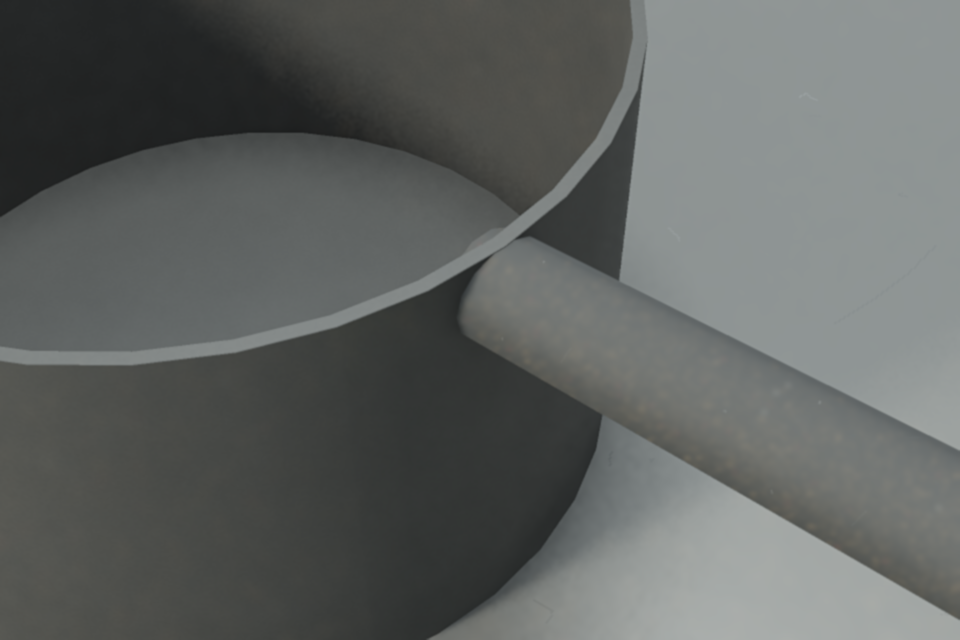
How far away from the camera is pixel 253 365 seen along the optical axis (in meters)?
0.260

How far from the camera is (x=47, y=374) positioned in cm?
25.7

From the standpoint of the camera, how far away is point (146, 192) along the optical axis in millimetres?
450

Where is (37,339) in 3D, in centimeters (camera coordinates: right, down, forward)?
(-11.8, 0.5, 41.0)

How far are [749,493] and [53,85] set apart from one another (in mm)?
270

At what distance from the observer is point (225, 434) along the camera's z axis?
272mm

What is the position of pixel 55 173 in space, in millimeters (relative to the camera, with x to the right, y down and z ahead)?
(-125, -43, 450)

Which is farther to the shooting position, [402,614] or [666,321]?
[402,614]

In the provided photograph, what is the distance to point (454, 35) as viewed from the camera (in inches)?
16.54

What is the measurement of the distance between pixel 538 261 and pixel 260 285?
0.170 m

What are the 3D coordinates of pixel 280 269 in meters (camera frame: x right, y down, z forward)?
(-0.056, -0.014, 0.427)

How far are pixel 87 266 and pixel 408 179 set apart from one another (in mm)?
96

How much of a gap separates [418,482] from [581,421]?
6.1cm

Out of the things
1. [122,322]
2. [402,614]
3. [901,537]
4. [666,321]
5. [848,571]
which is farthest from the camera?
[122,322]

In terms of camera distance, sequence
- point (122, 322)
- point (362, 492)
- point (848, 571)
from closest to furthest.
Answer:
point (362, 492), point (848, 571), point (122, 322)

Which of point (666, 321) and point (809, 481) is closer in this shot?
point (809, 481)

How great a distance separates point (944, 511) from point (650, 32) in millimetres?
319

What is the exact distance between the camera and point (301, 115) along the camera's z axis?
46.3 cm

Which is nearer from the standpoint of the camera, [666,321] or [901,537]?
[901,537]

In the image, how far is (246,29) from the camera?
1.448 feet

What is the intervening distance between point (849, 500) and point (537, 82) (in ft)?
0.673

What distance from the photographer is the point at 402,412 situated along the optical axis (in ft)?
0.939

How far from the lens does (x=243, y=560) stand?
0.302 meters
